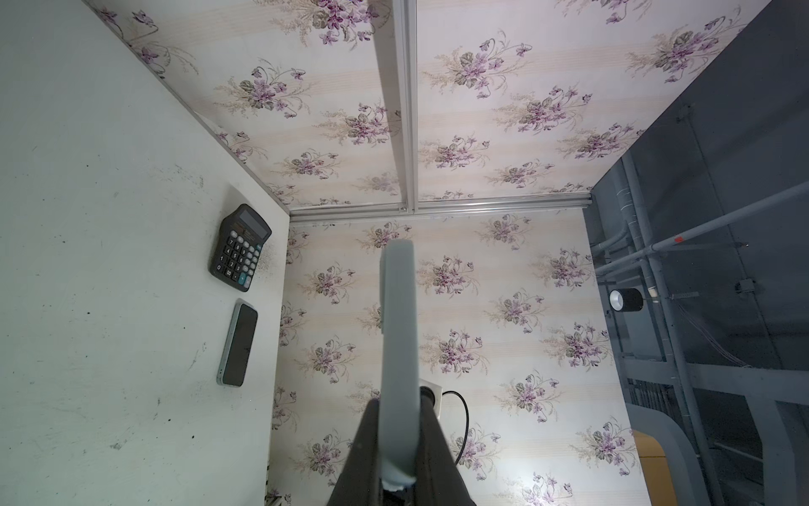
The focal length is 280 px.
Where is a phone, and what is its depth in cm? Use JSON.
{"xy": [245, 315], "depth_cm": 60.7}
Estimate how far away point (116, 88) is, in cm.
36.7
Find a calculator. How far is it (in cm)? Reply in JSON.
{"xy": [245, 232], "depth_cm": 59.2}
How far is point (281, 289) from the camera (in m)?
0.79
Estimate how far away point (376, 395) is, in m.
0.81
